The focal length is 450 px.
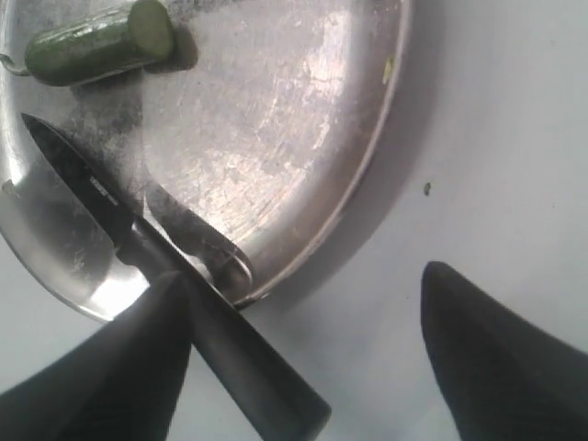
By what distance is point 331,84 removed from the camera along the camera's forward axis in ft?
0.557

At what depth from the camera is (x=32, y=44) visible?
22.2 cm

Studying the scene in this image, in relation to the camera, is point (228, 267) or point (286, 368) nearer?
point (286, 368)

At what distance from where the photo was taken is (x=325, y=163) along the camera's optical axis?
0.170m

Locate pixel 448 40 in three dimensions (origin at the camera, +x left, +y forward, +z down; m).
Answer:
(-0.053, 0.155, -0.054)

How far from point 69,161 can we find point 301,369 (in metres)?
0.142

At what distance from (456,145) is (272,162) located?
6.9cm

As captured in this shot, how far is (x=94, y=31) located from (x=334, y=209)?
5.18 inches

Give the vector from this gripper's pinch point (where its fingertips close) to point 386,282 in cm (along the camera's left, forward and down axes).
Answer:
(-3.2, 4.3, -0.4)

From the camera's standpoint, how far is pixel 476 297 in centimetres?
10.4

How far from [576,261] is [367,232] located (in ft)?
0.213

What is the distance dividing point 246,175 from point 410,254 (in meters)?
0.072

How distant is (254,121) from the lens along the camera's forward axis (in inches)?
7.31

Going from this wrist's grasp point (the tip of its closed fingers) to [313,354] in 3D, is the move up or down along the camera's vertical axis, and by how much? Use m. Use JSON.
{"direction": "down", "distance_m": 0.026}

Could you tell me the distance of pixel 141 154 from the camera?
215 mm

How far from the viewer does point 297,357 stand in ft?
0.583

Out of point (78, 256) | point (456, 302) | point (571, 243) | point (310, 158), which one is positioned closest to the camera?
point (456, 302)

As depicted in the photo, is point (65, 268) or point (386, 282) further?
point (65, 268)

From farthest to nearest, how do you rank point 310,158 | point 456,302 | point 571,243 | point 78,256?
1. point 78,256
2. point 310,158
3. point 571,243
4. point 456,302

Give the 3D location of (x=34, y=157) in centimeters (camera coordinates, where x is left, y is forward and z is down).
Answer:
(13.6, 24.1, -2.2)

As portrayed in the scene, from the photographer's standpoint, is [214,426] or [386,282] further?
[214,426]

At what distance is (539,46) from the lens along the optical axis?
143 millimetres

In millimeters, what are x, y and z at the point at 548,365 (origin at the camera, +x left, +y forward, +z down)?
(-42, 76, 27)

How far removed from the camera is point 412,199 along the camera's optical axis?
15.9cm

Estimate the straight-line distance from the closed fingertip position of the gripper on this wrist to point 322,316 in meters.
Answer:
0.055

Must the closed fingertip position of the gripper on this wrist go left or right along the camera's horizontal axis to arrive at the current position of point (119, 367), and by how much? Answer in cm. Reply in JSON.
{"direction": "left", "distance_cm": 3.5}
